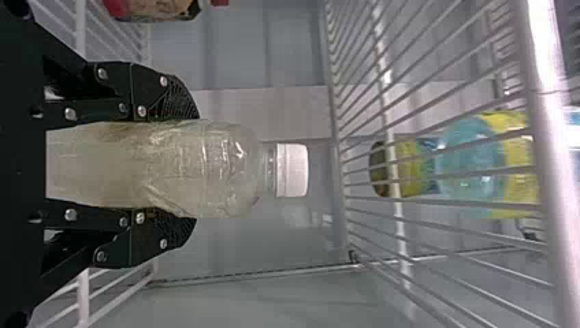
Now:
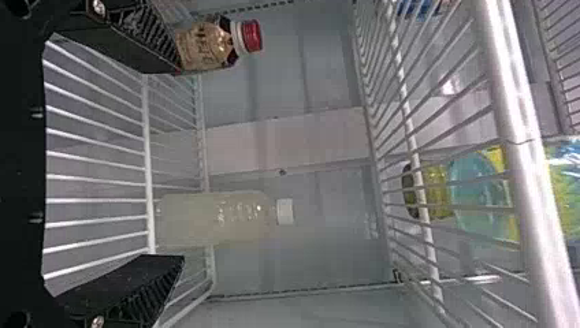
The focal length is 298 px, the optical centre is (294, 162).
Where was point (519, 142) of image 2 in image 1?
[546, 92]
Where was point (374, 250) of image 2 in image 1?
[329, 233]
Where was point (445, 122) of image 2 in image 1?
[404, 109]
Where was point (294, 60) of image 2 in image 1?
[258, 30]
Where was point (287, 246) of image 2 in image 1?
[240, 228]
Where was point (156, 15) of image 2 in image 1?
out of view
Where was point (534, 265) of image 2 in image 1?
[553, 220]
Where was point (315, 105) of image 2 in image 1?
[276, 82]
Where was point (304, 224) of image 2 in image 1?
[259, 205]
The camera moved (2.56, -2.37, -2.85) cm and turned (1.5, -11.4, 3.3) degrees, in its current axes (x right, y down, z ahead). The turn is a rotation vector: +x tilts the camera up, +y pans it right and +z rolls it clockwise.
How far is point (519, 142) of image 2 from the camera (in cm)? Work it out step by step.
In image 1: (546, 92)
Lens distortion: small
With the camera's turn undone = (546, 92) rotated by (-1.5, 11.4, -3.3) degrees = (662, 66)
Disparity in x = 662 - 519 = 143 px
Pixels from centre = 662 - 294 = 368 px
Depth = (focal length * move right - pixels from centre * move ahead) / disparity = (298 * 2.56 - 368 * (-2.85)) / 143 = (762.88 - (-1048.8)) / 143 = 1811.68 / 143 = 12.7 cm
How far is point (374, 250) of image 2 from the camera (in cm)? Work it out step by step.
In image 1: (329, 233)
Lens distortion: small
With the camera's turn undone = (329, 233) rotated by (-1.5, 11.4, -3.3) degrees = (396, 241)
Disparity in x = 396 - 374 = 22 px
Pixels from centre = 396 - 294 = 102 px
Depth = (focal length * move right - pixels from centre * move ahead) / disparity = (298 * 2.56 - 102 * (-2.85)) / 22 = (762.88 - (-290.7)) / 22 = 1053.58 / 22 = 47.9 cm
